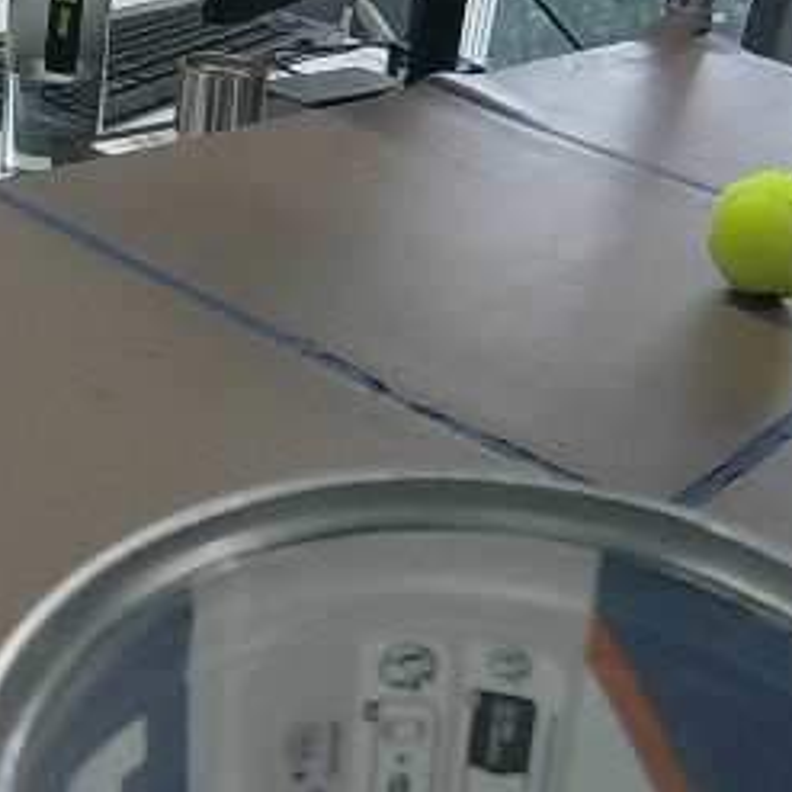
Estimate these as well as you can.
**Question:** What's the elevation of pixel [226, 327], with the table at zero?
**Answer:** Approximately 0.0 cm

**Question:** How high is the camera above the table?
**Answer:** Approximately 28.0 cm

